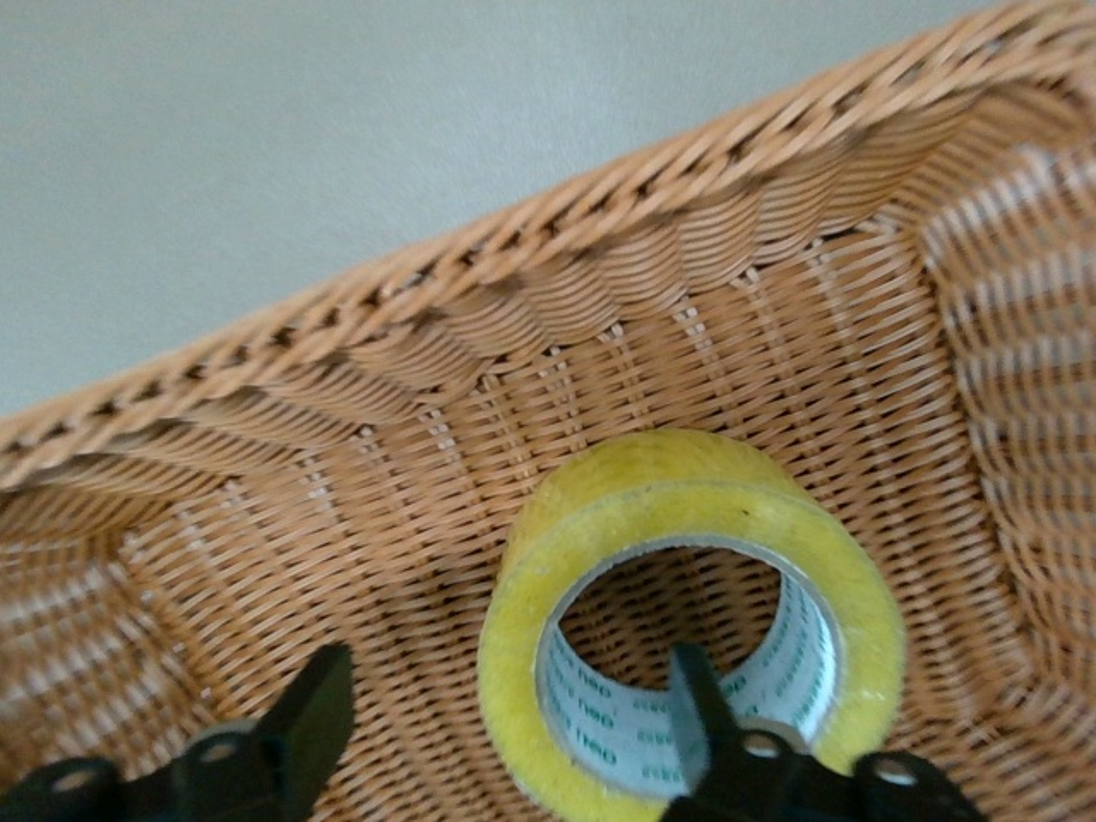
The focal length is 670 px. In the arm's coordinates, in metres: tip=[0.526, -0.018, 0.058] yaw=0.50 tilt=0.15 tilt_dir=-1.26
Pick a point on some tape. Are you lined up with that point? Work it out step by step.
Tape: pixel (685, 482)
Spot straight below the gripper: (512, 663)
Error right in the image ≈ 0.042 m
Error up in the image ≈ 0.046 m
Image right, in the arm's axes = (cos(yaw), sin(yaw)) = (cos(0.50), sin(0.50)) = (0.878, 0.479)
Image up, in the arm's axes = (-sin(yaw), cos(yaw)) = (-0.479, 0.878)
Move = error right × image right + error up × image up = 0.042 × (0.878, 0.479) + 0.046 × (-0.479, 0.878) = (0.015, 0.061) m
Target = tip + move = (0.526, -0.018) + (0.015, 0.061) = (0.541, 0.043) m
Length of the move = √(0.015² + 0.061²) = 0.063 m
Lined up (within 0.02 m)? 0.063 ≥ 0.02, so no
